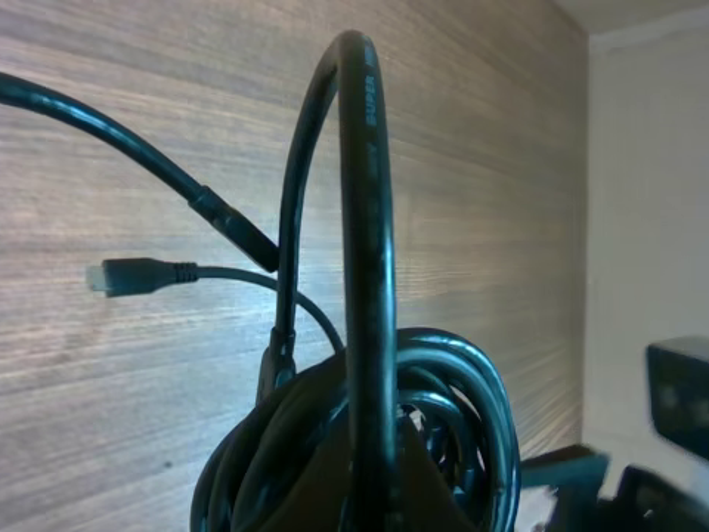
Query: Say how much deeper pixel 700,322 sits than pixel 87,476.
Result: 0.410 m
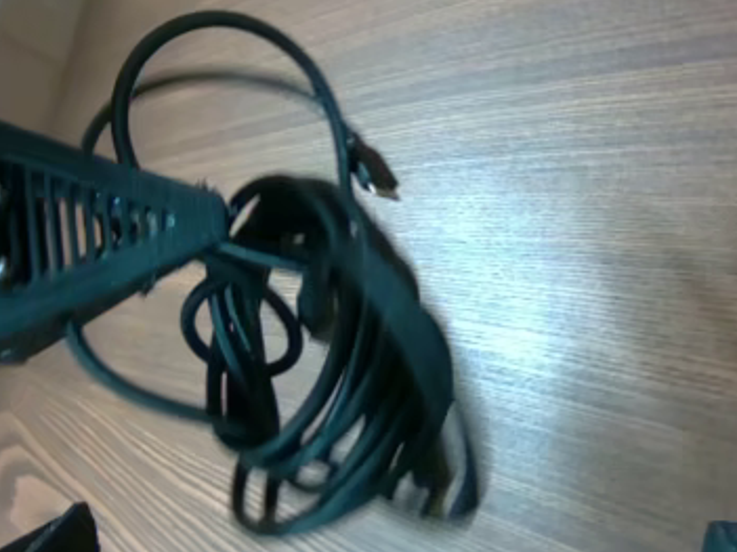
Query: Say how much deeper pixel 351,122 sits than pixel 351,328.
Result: 0.306 m
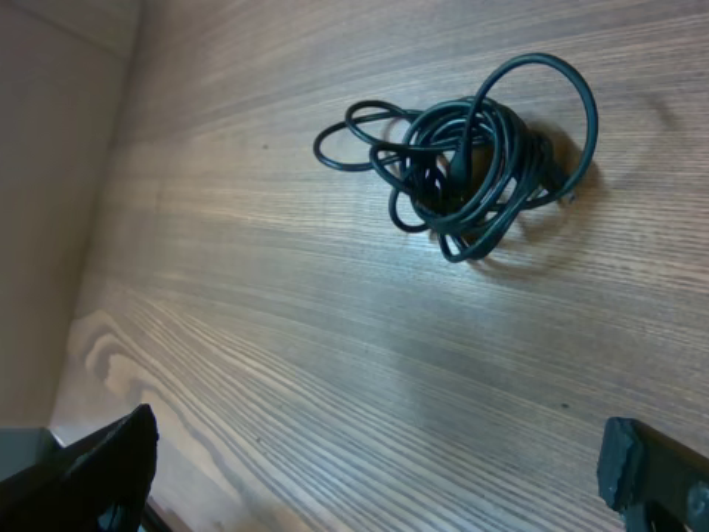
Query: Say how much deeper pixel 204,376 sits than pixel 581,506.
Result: 0.290 m
